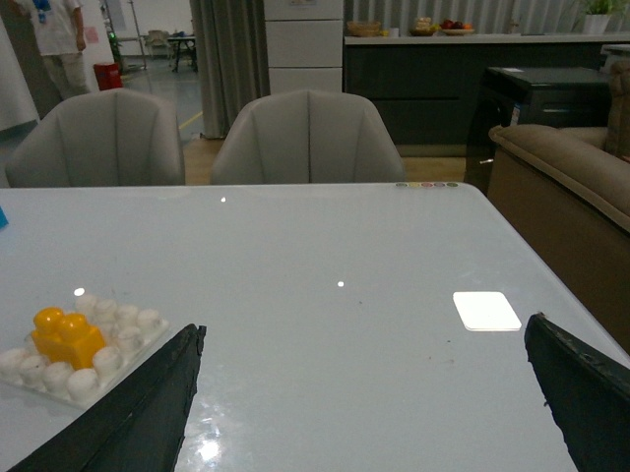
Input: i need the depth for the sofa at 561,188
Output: About 121.1 cm
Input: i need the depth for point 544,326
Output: About 9.2 cm
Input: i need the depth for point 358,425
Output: About 36.8 cm
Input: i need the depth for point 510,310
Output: About 50.9 cm
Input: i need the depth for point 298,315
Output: About 50.3 cm
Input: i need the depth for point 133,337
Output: About 42.3 cm
